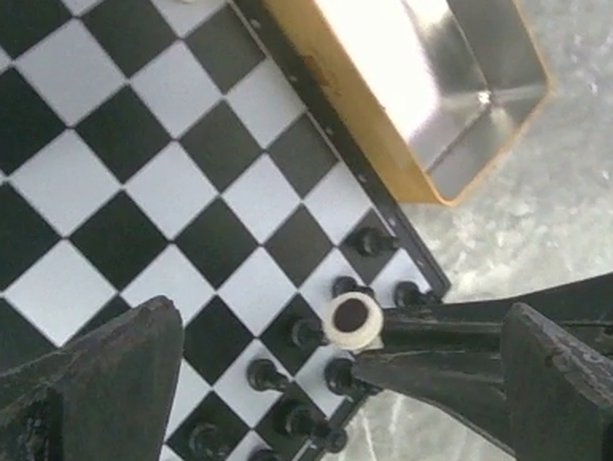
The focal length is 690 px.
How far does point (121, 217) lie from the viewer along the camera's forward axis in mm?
298

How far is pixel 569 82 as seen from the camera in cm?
48.5

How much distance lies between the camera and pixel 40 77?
0.279 meters

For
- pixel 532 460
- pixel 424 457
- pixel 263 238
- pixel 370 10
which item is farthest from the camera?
pixel 424 457

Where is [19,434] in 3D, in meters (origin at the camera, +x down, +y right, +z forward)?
(0.024, -0.034, 0.085)

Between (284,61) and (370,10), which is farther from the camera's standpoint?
(370,10)

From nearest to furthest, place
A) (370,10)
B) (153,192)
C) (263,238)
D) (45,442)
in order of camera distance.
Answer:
(45,442) < (153,192) < (263,238) < (370,10)

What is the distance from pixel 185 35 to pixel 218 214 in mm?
81

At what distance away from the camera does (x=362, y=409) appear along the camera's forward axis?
1.293ft

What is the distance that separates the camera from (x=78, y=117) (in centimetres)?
28.8

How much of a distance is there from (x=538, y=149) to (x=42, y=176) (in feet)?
1.077

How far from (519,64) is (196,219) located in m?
0.218

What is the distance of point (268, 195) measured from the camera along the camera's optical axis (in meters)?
0.337

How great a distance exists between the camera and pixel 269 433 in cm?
34.3

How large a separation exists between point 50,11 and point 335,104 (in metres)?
0.139

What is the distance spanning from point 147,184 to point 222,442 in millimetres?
125

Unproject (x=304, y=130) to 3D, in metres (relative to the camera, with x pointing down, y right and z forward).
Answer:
(-0.050, 0.000, 0.347)

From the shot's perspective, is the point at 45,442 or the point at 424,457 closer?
the point at 45,442

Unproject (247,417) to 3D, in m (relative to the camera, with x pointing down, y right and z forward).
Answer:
(0.090, -0.028, 0.336)

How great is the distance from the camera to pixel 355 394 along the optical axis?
372 mm

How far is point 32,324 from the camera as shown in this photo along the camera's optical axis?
0.924 ft

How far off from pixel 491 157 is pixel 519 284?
12.4 centimetres

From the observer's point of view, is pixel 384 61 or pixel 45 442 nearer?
pixel 45 442
